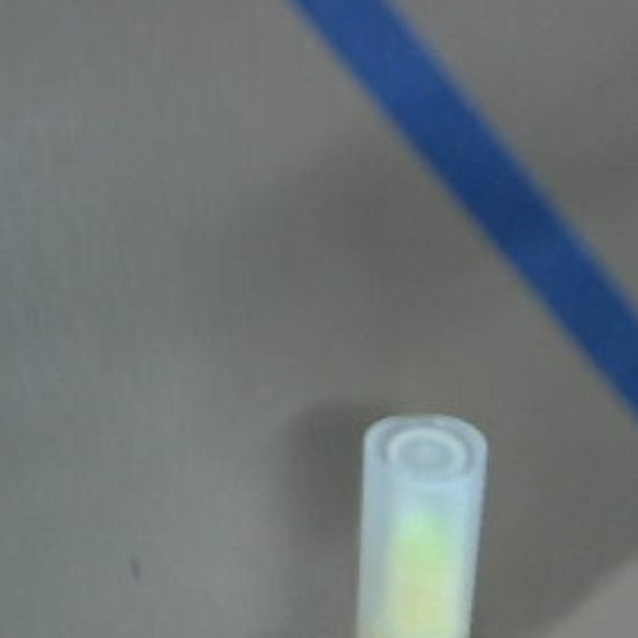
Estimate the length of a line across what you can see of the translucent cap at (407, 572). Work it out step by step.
Real span: about 1.5 cm
Opposite edges: (361, 570), (475, 575)
Span in the image = sqrt((475 - 361)^2 + (575 - 570)^2) = 114 px
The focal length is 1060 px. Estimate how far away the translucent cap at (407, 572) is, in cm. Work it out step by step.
Depth = focal length * real span / span in the image = 1060 * 1.5 / 114 = 13.9 cm
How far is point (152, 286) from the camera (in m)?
0.152
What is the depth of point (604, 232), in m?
0.151
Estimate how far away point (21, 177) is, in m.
0.146
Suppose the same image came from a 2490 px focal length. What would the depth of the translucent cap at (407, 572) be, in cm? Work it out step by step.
Depth = focal length * real span / span in the image = 2490 * 1.5 / 114 = 32.8 cm
